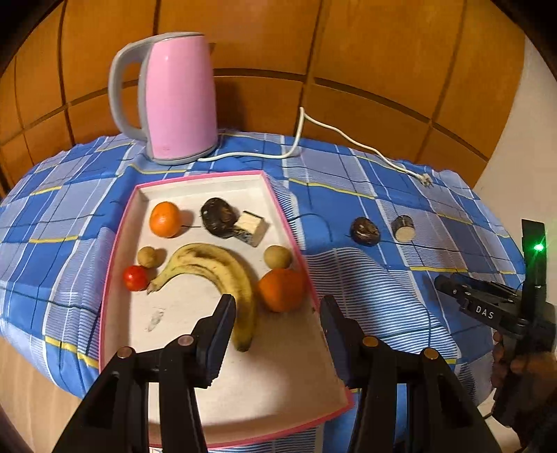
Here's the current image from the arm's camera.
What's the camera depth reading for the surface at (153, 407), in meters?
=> That's 0.113 metres.
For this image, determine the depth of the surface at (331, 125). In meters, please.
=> Depth: 0.479 metres.
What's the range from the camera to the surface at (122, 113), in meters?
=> The camera is 0.227 metres from the surface at (122, 113).
